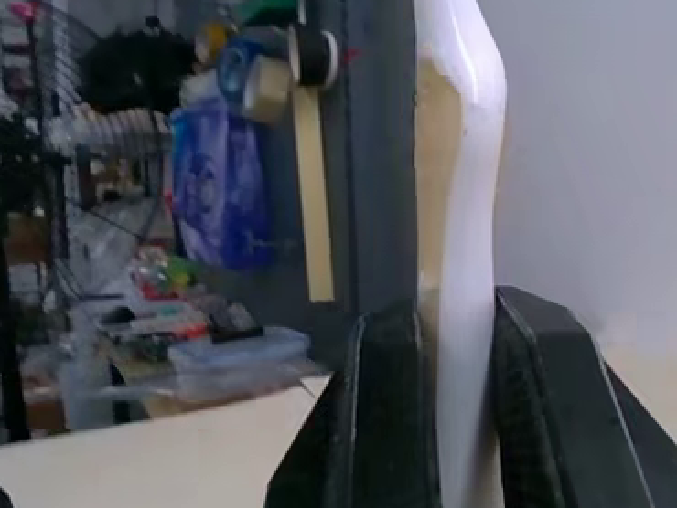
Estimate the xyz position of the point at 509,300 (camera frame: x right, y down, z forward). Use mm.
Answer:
(20, 5, 81)

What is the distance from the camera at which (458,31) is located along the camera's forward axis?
80mm

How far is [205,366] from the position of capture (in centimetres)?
100.6

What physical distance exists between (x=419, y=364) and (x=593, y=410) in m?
0.018

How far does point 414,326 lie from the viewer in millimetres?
80

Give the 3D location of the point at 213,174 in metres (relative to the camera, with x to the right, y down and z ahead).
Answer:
(-0.202, -0.129, 1.215)

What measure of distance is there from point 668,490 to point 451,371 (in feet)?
0.088

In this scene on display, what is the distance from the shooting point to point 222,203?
3.923 feet

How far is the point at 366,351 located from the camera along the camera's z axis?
7.6 centimetres

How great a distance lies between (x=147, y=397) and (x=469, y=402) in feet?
3.444

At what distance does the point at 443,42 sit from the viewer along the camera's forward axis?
0.263 feet

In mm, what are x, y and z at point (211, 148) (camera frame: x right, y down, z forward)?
(-204, -171, 1214)

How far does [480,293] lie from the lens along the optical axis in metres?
0.080

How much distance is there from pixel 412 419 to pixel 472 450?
0.017 meters

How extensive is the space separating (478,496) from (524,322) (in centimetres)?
2.1

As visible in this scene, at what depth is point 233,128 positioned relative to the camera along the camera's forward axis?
1.184 metres

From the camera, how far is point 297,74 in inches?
40.62
